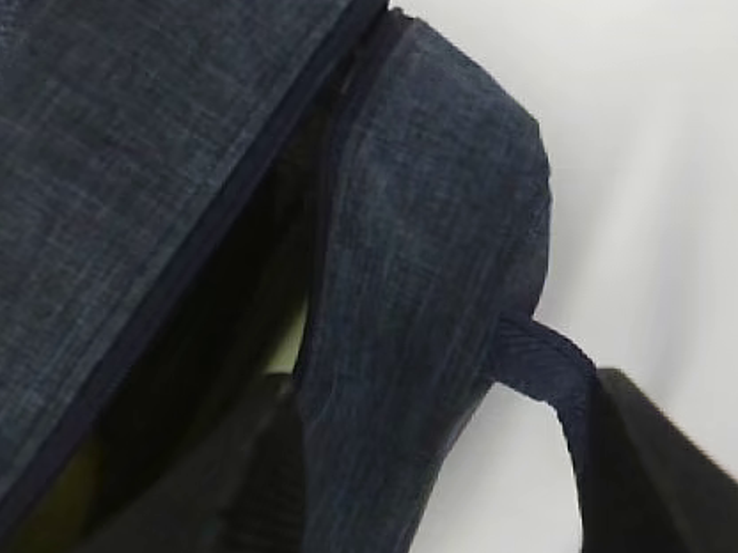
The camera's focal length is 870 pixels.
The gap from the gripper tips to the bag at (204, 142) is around 7.4 centimetres.
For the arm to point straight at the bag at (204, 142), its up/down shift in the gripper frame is 2.5 centimetres up.
